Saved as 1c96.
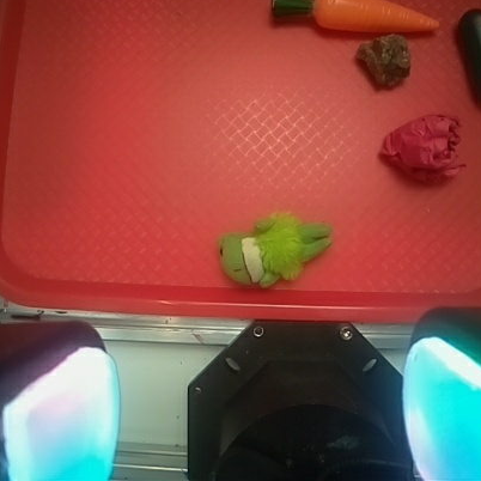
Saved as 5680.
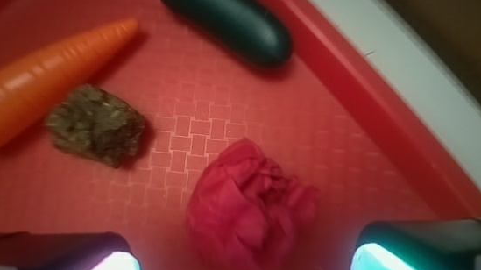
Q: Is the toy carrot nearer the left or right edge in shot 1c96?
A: right
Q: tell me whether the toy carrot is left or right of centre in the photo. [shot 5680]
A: left
